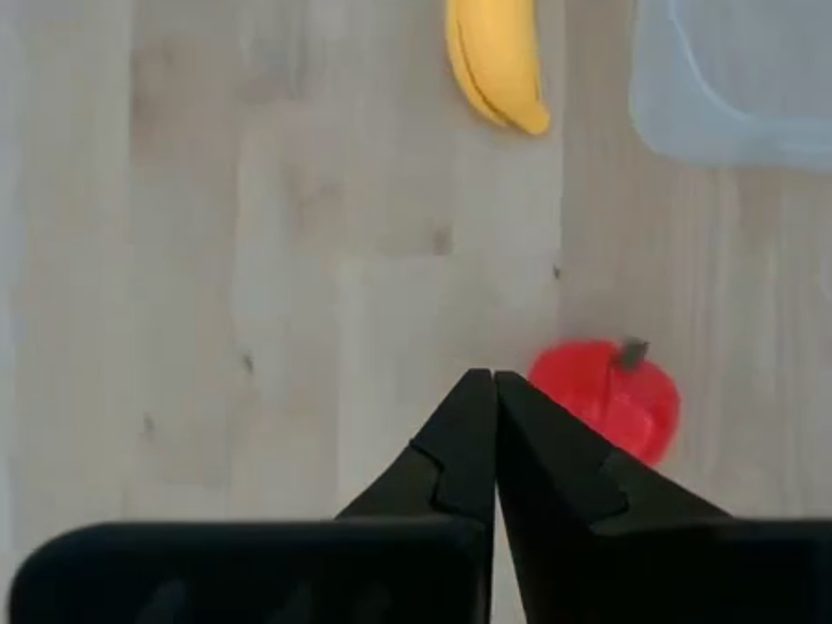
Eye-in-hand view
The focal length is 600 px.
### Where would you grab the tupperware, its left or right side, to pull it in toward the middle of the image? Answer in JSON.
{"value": "left"}

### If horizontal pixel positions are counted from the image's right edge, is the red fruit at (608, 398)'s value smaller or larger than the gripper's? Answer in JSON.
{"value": "smaller"}

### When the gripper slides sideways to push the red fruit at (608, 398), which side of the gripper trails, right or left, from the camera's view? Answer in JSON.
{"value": "left"}

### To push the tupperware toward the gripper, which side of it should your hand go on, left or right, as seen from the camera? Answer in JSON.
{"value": "right"}

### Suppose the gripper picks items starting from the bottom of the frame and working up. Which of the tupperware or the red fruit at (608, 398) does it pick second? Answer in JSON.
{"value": "the tupperware"}

